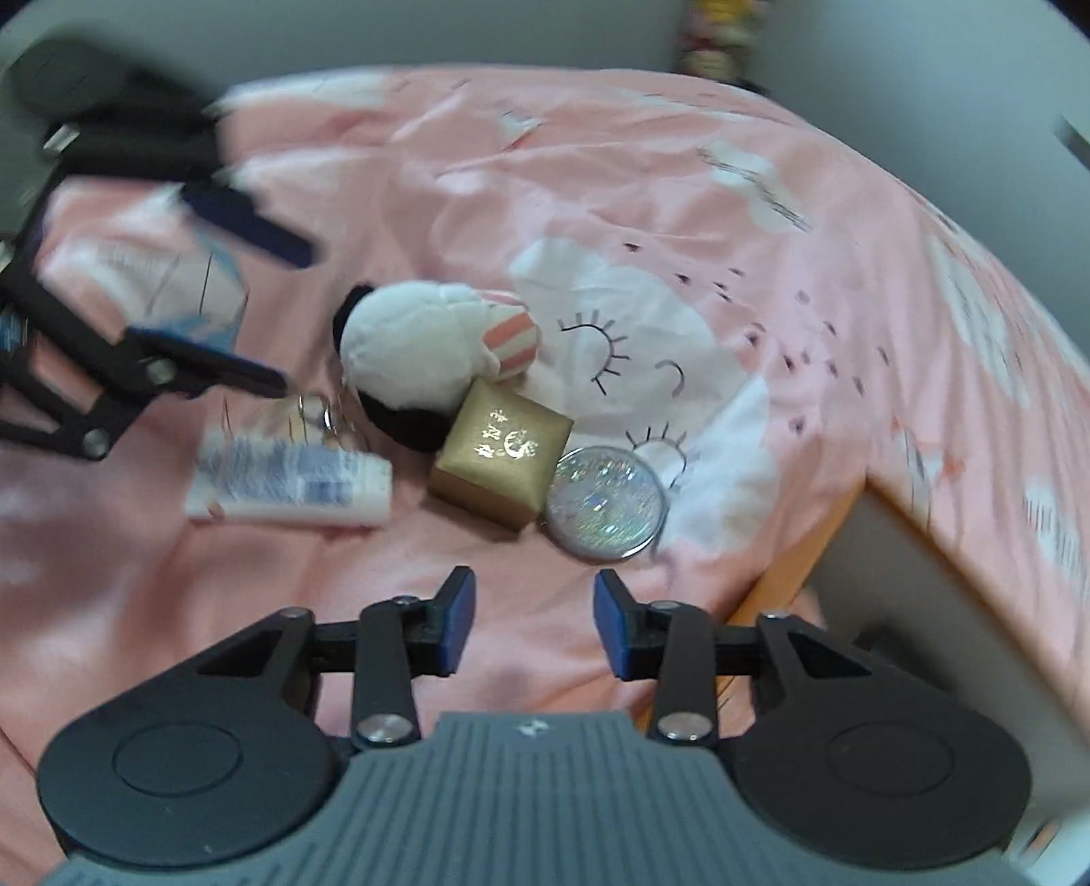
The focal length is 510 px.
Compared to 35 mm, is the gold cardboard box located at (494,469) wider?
Yes.
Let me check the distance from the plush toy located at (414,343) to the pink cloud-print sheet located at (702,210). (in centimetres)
Approximately 38.4 cm.
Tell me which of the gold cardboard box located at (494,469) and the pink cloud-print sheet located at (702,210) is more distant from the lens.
Looks like the pink cloud-print sheet.
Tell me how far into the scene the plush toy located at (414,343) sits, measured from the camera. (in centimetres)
Somewhere near 25.5 cm.
